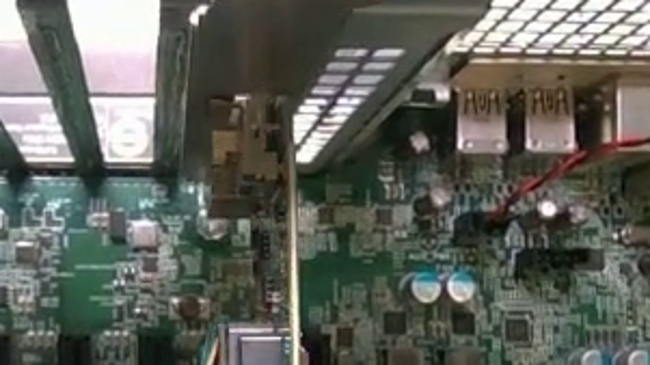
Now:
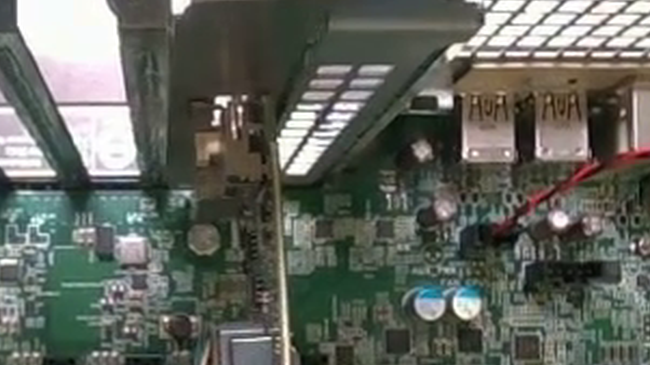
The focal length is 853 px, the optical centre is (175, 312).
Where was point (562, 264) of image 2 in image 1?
[550, 251]
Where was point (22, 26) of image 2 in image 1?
[69, 4]
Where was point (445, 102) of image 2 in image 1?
[442, 96]
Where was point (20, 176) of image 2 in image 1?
[37, 161]
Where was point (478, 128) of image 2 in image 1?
[472, 121]
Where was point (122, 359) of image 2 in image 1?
[133, 338]
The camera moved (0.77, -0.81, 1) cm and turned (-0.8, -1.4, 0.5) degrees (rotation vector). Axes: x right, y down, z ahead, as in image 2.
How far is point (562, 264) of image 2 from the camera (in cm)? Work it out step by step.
In image 1: (550, 251)
Lens distortion: small
Corrected for the turn = (550, 251) rotated by (0.8, 1.4, -0.5) degrees = (575, 235)
Shift in y = 235 - 264 = -29 px
Pixels from centre = 235 - 312 = -77 px
Depth = (focal length * move down - pixels from centre * move ahead) / shift = (853 * (-0.81) - (-77) * 1) / (-29) = (-690.93 - (-77)) / (-29) = -613.93 / (-29) = 21.2 cm
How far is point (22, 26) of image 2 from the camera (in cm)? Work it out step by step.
In image 1: (69, 4)
Lens distortion: small
Corrected for the turn = (69, 4) rotated by (0.8, 1.4, -0.5) degrees = (87, -8)
Shift in x = 87 - 22 = 65 px
Pixels from centre = 87 - 175 = -88 px
Depth = (focal length * move right - pixels from centre * move ahead) / shift = (853 * 0.77 - (-88) * 1) / 65 = (656.81 - (-88)) / 65 = 744.81 / 65 = 11.5 cm
